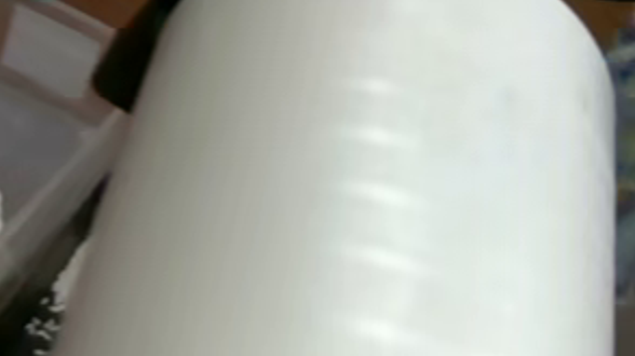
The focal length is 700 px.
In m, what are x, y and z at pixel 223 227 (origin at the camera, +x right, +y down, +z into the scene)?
(-0.009, 0.005, 0.069)

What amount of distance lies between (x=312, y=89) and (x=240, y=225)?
17 mm

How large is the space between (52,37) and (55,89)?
0.164 feet

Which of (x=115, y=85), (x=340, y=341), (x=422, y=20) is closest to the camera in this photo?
(x=340, y=341)

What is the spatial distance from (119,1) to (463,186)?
0.814 metres

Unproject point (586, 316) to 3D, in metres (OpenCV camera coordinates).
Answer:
(0.028, 0.014, 0.075)

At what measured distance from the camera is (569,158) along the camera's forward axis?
0.266ft

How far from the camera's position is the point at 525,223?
0.073m

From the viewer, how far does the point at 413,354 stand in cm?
6.2

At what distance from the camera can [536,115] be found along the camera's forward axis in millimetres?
81

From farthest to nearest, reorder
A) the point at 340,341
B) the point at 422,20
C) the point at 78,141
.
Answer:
the point at 78,141 > the point at 422,20 > the point at 340,341

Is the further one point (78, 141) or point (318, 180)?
point (78, 141)

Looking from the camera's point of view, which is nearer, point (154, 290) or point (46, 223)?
point (154, 290)

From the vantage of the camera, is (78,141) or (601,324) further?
(78,141)

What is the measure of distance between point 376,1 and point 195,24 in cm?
2.6

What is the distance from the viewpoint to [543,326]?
70mm

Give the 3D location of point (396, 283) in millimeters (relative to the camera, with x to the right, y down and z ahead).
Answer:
(7, 10, 65)

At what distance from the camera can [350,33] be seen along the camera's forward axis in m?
0.080

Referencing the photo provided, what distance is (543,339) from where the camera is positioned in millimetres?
69

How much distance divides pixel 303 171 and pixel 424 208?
0.013m

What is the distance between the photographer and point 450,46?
0.081 metres

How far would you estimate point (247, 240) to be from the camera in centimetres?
6.8
